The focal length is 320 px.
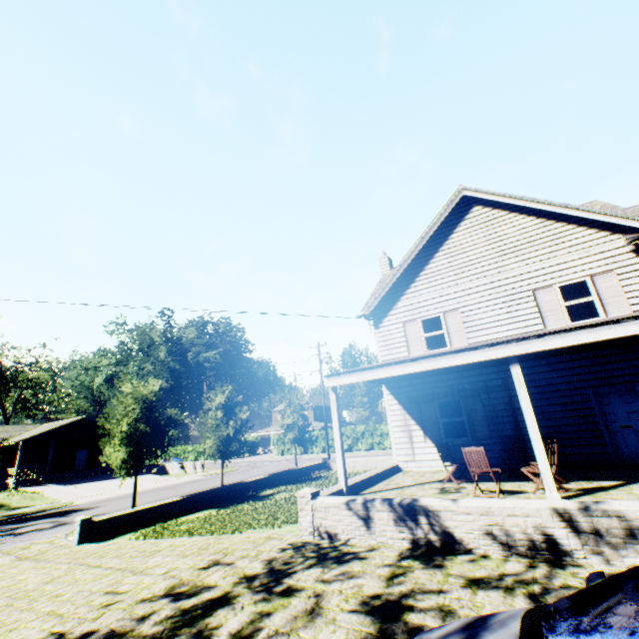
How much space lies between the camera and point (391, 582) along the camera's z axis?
5.05m

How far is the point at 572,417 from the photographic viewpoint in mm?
10578

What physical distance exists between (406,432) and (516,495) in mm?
5877

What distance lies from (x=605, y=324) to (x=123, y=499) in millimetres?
28373

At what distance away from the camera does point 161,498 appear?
21.5m

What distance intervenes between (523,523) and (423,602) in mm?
2445

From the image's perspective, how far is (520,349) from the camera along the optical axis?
24.5 feet

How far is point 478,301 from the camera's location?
42.4ft

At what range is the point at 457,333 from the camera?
13031 millimetres

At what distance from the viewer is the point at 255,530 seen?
9508 mm

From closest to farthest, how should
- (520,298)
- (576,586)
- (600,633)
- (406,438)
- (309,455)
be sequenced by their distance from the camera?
(600,633) < (576,586) < (520,298) < (406,438) < (309,455)

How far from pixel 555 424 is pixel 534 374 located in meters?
1.72

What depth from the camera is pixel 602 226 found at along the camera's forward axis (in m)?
11.4

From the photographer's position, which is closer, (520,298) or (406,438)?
(520,298)

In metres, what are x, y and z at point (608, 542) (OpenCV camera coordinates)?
(4.52, 3.49, 4.99)

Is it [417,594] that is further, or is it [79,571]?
[79,571]

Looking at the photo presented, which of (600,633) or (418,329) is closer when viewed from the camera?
(600,633)

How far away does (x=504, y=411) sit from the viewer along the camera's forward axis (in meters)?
11.6

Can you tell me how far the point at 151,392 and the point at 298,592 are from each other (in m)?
16.2

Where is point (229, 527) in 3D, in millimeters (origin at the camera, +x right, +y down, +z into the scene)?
(-2963, 6826, 10477)

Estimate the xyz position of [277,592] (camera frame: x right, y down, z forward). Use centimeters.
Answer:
(-68, 435, 509)

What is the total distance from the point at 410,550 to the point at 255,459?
4604cm

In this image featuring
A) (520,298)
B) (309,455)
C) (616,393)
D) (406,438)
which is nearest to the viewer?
(616,393)
